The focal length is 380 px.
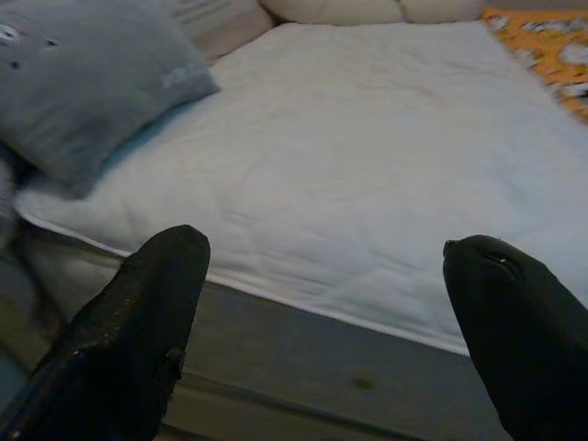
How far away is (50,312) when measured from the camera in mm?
606

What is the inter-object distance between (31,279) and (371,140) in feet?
1.814

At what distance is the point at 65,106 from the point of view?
478mm

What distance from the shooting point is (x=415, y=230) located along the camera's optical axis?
408mm

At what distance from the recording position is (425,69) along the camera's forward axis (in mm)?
839

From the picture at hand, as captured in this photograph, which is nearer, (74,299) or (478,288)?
(478,288)

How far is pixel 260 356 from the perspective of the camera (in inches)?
20.01

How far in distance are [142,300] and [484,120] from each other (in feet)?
2.127

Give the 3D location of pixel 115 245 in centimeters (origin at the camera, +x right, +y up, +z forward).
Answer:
(-23.7, -3.1, 47.8)

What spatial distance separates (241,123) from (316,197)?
24.5 centimetres

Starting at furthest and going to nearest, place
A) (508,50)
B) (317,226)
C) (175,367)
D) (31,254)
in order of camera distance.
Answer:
(508,50)
(31,254)
(317,226)
(175,367)

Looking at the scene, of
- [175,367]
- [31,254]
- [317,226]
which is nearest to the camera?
[175,367]

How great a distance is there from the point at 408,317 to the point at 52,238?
467 mm

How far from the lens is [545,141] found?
0.535m

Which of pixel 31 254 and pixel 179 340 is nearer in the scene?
pixel 179 340

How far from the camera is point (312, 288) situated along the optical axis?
414 mm

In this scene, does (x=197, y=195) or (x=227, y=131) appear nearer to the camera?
(x=197, y=195)

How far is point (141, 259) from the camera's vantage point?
77 mm

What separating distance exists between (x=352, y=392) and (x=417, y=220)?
0.251 metres

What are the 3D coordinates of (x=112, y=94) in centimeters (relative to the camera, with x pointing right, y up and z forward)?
(-26.7, 18.1, 52.9)

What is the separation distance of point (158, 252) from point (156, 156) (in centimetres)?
50.8

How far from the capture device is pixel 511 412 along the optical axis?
0.072 meters

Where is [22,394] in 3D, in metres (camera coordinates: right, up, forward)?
(-0.039, -0.024, 0.052)
